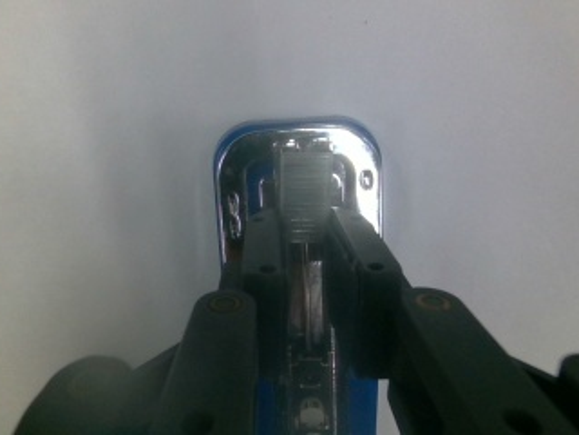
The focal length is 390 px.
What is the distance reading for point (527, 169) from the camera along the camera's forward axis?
0.145 meters

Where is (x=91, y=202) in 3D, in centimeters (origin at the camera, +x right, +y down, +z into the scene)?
(-7.3, -0.6, 14.1)

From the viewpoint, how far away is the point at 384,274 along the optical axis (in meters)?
0.074

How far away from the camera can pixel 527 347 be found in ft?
0.512

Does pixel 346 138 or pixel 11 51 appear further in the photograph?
pixel 11 51

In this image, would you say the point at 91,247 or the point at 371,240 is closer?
the point at 371,240

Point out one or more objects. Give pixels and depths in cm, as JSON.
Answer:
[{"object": "stapler", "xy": [297, 154], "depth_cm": 9.7}]

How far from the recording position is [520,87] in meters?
0.141

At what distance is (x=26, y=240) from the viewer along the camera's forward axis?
142 millimetres

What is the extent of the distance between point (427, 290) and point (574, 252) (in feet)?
0.360

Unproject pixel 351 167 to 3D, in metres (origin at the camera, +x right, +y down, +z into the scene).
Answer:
(0.017, -0.013, 0.106)

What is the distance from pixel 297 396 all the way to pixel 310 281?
0.031 m

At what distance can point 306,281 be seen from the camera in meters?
0.098

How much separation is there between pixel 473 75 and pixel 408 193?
46mm

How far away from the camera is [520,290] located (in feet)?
0.500

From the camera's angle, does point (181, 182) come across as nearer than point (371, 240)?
No

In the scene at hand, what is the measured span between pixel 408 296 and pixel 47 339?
14.3 cm

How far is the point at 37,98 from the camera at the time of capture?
0.443 feet
